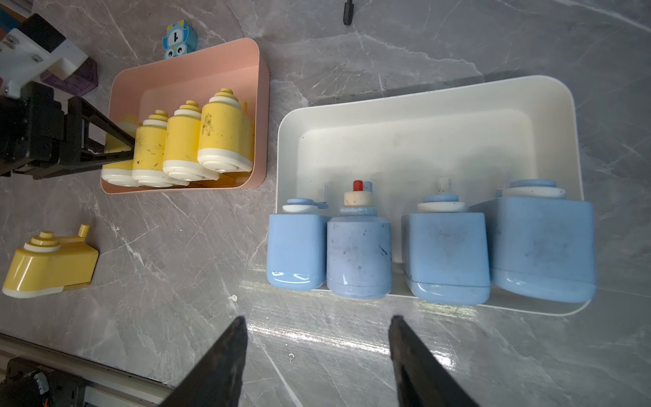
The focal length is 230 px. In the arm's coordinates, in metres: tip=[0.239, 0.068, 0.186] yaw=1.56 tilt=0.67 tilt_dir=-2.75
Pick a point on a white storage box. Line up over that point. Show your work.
White storage box: at (480, 134)
Going straight down, the gripper lands at: (352, 286)
Gap right in the image ≈ 0.123 m
Gap up in the image ≈ 0.135 m
Image right, in the arm's axes = (cos(yaw), sin(yaw)) = (cos(1.56), sin(1.56)) = (0.011, 1.000)
Image up, in the arm's axes = (-sin(yaw), cos(yaw)) = (-1.000, 0.011)
Move = gap right × image right + gap up × image up = 0.123 × (0.011, 1.000) + 0.135 × (-1.000, 0.011) = (-0.134, 0.124) m
Target = tip + move = (0.239, 0.068) + (-0.134, 0.124) = (0.105, 0.192) m
Distance to move = √((-0.134)² + 0.124²) = 0.183 m
Already lined up (within 0.02 m)? 0.183 ≥ 0.02, so no
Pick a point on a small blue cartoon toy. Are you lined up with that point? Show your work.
Small blue cartoon toy: at (179, 43)
Going straight down, the gripper lands at: (352, 286)
Gap right in the image ≈ -0.284 m
Gap up in the image ≈ 0.316 m
Image right, in the arm's axes = (cos(yaw), sin(yaw)) = (cos(1.56), sin(1.56)) = (0.011, 1.000)
Image up, in the arm's axes = (-sin(yaw), cos(yaw)) = (-1.000, 0.011)
Move = gap right × image right + gap up × image up = -0.284 × (0.011, 1.000) + 0.316 × (-1.000, 0.011) = (-0.319, -0.281) m
Target = tip + move = (0.239, 0.068) + (-0.319, -0.281) = (-0.080, -0.213) m
Distance to move = √((-0.319)² + (-0.281)²) = 0.425 m
Lined up (within 0.02 m)? 0.425 ≥ 0.02, so no
